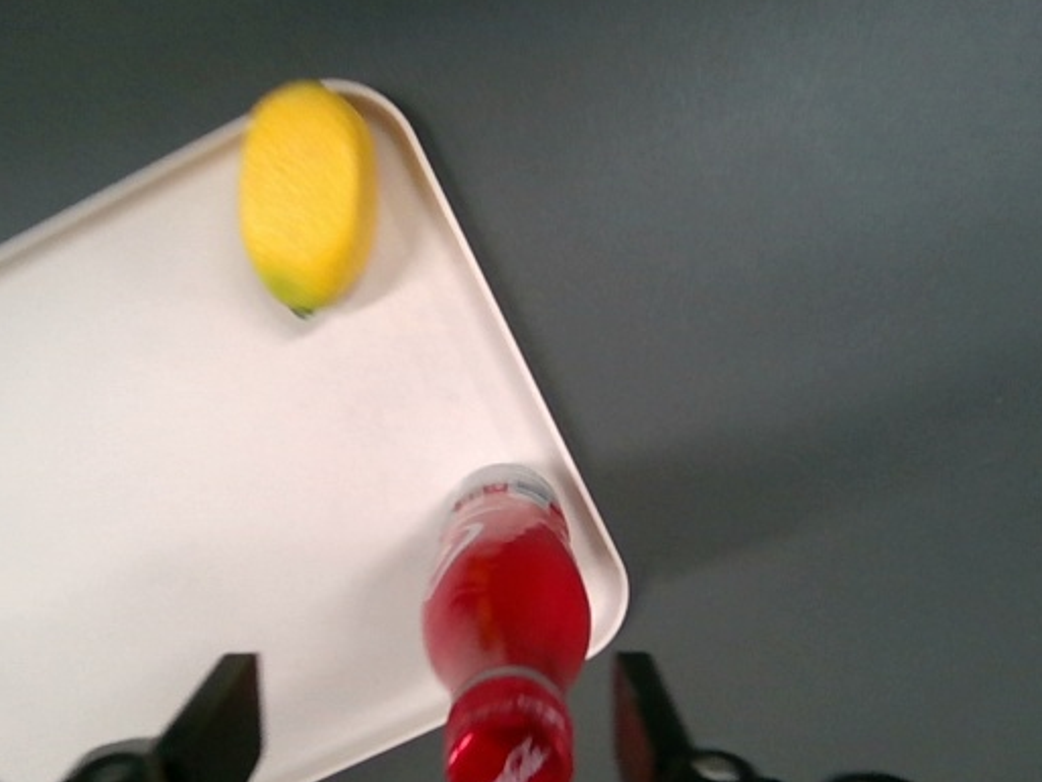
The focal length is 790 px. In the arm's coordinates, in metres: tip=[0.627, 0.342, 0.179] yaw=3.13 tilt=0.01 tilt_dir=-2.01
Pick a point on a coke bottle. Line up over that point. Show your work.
Coke bottle: at (506, 636)
Going straight down, the gripper lands at: (447, 540)
Offset right in the picture ≈ 0.017 m
Offset up in the picture ≈ -0.008 m
Picture right, in the arm's axes = (cos(yaw), sin(yaw)) = (cos(3.13), sin(3.13)) = (-1.000, 0.012)
Picture up, in the arm's axes = (-sin(yaw), cos(yaw)) = (-0.012, -1.000)
Move = offset right · picture right + offset up · picture up = 0.017 · (-1.000, 0.012) + (-0.008) · (-0.012, -1.000) = (-0.017, 0.008) m
Goal = tip + move = (0.627, 0.342) + (-0.017, 0.008) = (0.610, 0.350) m
Distance to move = √((-0.017)² + 0.008²) = 0.019 m
Already lined up (within 0.02 m)? 0.019 < 0.02, so yes
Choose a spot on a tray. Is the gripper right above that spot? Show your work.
Tray: at (80, 537)
Going straight down, the gripper lands at: (447, 540)
Offset right in the picture ≈ -0.168 m
Offset up in the picture ≈ -0.022 m
Picture right, in the arm's axes = (cos(yaw), sin(yaw)) = (cos(3.13), sin(3.13)) = (-1.000, 0.012)
Picture up, in the arm's axes = (-sin(yaw), cos(yaw)) = (-0.012, -1.000)
Move = offset right · picture right + offset up · picture up = -0.168 · (-1.000, 0.012) + (-0.022) · (-0.012, -1.000) = (0.168, 0.020) m
Goal = tip + move = (0.627, 0.342) + (0.168, 0.020) = (0.795, 0.362) m
Distance to move = √(0.168² + 0.020²) = 0.169 m
Lined up (within 0.02 m)? 0.169 ≥ 0.02, so no
